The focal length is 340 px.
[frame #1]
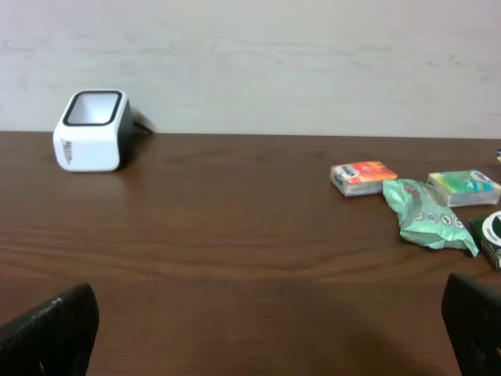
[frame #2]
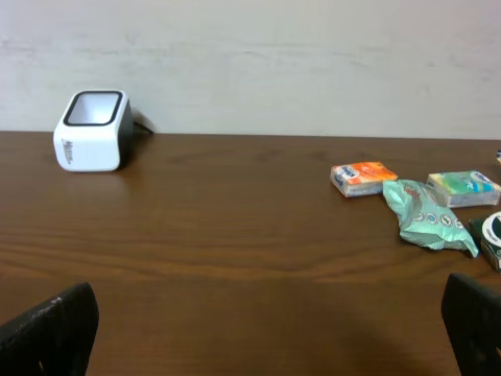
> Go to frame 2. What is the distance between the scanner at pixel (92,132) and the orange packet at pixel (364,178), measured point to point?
36.5 cm
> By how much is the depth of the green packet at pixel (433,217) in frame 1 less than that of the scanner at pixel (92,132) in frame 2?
9.4 cm
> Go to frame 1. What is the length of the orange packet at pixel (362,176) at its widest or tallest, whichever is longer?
8.5 cm
